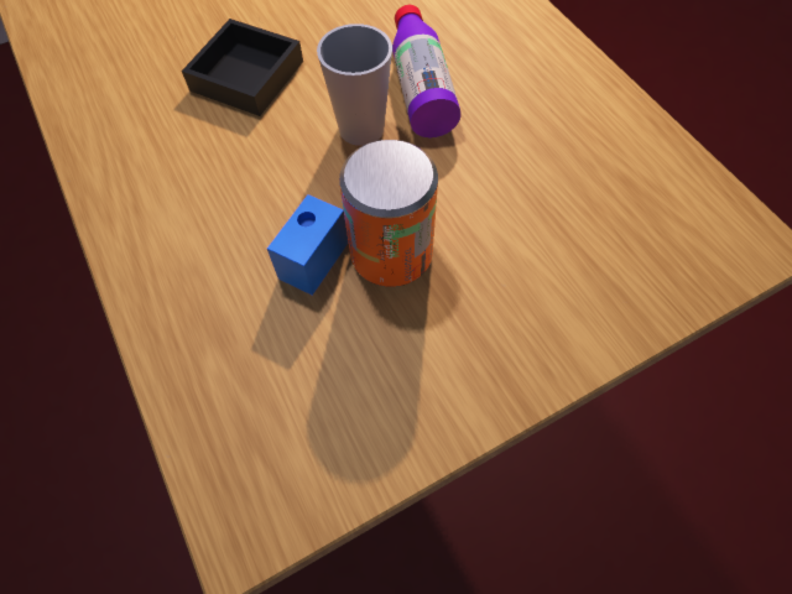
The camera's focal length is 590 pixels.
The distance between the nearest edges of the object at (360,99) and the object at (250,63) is 7.8 centimeters.
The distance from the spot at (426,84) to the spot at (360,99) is 7.3 centimeters.
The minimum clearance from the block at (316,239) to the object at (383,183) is 0.4 centimeters.
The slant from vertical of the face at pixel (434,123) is 0 degrees.
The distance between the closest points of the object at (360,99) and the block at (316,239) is 10.0 centimeters.
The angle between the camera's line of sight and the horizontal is 62 degrees.
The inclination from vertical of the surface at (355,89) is 6 degrees.
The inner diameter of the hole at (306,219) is 1.6 centimeters.
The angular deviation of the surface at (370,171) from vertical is 90 degrees.
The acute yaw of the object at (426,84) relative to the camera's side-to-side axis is 80 degrees.
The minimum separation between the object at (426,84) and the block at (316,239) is 13.5 centimeters.
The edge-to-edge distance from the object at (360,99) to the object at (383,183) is 8.5 centimeters.
